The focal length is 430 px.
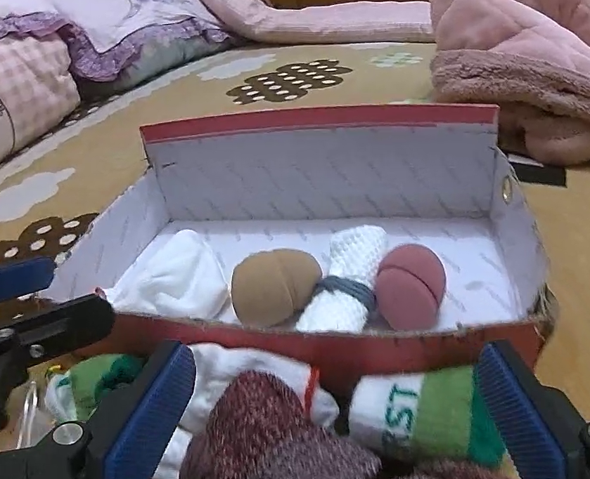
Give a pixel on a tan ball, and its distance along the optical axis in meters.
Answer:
(276, 284), 0.231 meters

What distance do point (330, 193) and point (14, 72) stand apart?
2.423 ft

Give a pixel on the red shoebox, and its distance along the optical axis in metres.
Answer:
[456,346], 0.161 metres

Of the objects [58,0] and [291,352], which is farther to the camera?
[58,0]

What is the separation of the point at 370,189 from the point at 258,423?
0.708 ft

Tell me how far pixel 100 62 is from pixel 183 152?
2.391 ft

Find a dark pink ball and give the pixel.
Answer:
[409, 288]

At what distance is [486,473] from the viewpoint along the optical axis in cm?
13.2

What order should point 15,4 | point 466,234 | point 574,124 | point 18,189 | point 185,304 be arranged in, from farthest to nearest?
point 15,4
point 18,189
point 574,124
point 466,234
point 185,304

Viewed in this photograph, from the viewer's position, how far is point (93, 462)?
6.8 cm

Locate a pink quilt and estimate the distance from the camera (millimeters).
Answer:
(585, 74), 315 millimeters

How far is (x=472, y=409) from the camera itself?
0.475 ft

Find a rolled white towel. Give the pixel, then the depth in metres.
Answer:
(340, 299), 0.220 metres

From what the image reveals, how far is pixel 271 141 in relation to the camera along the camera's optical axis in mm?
314

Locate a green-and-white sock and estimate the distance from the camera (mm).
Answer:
(423,414), 148 mm

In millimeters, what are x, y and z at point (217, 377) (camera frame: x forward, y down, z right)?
(177, 59, -34)

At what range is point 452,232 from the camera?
29.4 centimetres

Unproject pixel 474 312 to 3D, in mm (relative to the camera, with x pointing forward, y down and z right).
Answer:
(226, 41, 100)

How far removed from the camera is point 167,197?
0.369 metres

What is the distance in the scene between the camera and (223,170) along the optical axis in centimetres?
33.9

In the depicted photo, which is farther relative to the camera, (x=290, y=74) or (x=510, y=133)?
(x=290, y=74)

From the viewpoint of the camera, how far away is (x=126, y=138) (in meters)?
0.662

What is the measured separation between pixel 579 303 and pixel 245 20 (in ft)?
3.834
